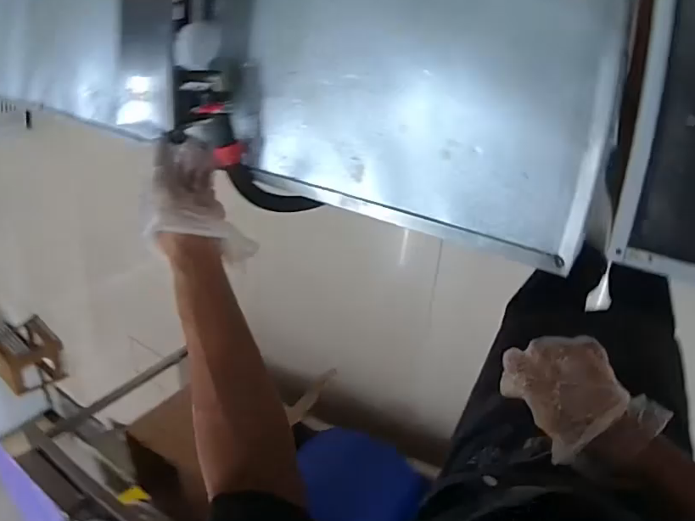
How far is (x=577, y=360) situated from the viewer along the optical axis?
37.6 cm

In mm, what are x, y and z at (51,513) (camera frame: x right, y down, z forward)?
(-748, 680, 1080)

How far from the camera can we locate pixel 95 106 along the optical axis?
22.62 inches

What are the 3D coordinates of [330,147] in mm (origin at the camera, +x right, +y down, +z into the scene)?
(-15, -98, 446)

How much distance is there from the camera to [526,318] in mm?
818

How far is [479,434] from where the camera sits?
590 mm

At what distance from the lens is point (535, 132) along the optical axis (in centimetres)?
34.7

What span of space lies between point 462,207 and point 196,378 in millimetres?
267

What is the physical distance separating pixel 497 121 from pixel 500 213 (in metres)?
0.069

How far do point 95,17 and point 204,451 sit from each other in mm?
487

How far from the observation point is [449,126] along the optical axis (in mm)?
384

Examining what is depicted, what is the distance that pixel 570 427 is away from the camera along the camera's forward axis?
1.178 feet

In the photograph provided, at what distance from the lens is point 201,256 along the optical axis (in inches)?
17.81

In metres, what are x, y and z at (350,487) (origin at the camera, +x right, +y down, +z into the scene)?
(0.005, 0.523, 1.122)

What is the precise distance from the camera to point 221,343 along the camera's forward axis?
43.7 centimetres
